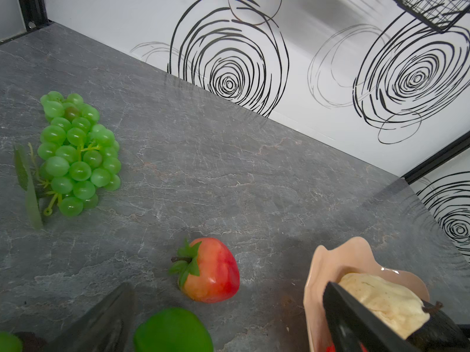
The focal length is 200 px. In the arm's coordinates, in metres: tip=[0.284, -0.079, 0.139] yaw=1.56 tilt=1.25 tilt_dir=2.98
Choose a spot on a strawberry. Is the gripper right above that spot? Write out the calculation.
Strawberry: pixel (209, 272)
Going straight down, the gripper lands at: (179, 327)
Error right in the picture ≈ 0.020 m
Error up in the picture ≈ 0.042 m
Picture right, in the arm's axes = (cos(yaw), sin(yaw)) = (cos(1.56), sin(1.56)) = (0.011, 1.000)
Picture up, in the arm's axes = (-sin(yaw), cos(yaw)) = (-1.000, 0.011)
Move = error right * picture right + error up * picture up = 0.020 * (0.011, 1.000) + 0.042 * (-1.000, 0.011) = (-0.042, 0.020) m
Goal = tip + move = (0.284, -0.079) + (-0.042, 0.020) = (0.242, -0.059) m
Distance to move = sqrt((-0.042)^2 + 0.020^2) = 0.047 m
Lined up (within 0.02 m)? 0.047 >= 0.02, so no
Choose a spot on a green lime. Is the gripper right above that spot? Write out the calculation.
Green lime: pixel (174, 330)
Going straight down, the gripper lands at: (179, 327)
Error right in the picture ≈ -0.005 m
Error up in the picture ≈ -0.002 m
Picture right, in the arm's axes = (cos(yaw), sin(yaw)) = (cos(1.56), sin(1.56)) = (0.011, 1.000)
Picture up, in the arm's axes = (-sin(yaw), cos(yaw)) = (-1.000, 0.011)
Move = error right * picture right + error up * picture up = -0.005 * (0.011, 1.000) + (-0.002) * (-1.000, 0.011) = (0.002, -0.005) m
Goal = tip + move = (0.284, -0.079) + (0.002, -0.005) = (0.286, -0.084) m
Distance to move = sqrt(0.002^2 + (-0.005)^2) = 0.005 m
Lined up (within 0.02 m)? 0.005 < 0.02, so yes
